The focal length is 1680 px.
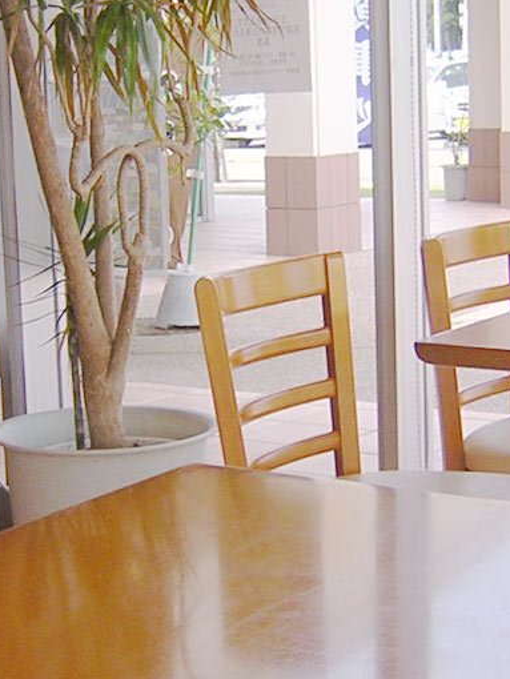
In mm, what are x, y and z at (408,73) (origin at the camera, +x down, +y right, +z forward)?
(-676, 390, 4263)

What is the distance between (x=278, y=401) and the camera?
8.56 feet

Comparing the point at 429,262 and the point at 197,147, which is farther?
the point at 197,147

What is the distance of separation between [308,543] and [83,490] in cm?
191

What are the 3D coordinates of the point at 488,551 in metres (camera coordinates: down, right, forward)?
(0.19, 0.21, 1.48)

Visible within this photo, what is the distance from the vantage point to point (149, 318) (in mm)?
4435

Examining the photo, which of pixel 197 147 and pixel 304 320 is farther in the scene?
pixel 304 320

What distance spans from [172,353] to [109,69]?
1291 millimetres

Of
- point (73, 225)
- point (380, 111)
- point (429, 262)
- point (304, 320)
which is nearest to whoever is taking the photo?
point (429, 262)

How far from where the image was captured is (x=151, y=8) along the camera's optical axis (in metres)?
3.34

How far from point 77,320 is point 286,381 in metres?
1.68

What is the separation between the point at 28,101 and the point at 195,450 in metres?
0.80

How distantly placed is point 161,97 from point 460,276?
175 centimetres

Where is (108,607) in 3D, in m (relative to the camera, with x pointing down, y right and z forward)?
(0.22, -0.12, 1.38)

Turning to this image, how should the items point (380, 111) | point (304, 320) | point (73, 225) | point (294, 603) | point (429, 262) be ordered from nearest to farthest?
point (294, 603) → point (429, 262) → point (73, 225) → point (380, 111) → point (304, 320)

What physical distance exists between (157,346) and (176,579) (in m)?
3.10

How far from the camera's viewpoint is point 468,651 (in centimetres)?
122

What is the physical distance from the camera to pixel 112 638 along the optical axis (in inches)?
50.9

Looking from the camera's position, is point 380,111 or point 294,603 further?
point 380,111

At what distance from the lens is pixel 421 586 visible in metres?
1.39

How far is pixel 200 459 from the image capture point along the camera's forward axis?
3641 millimetres

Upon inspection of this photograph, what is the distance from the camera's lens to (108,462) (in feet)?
11.1

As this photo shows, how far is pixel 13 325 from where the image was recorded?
435cm
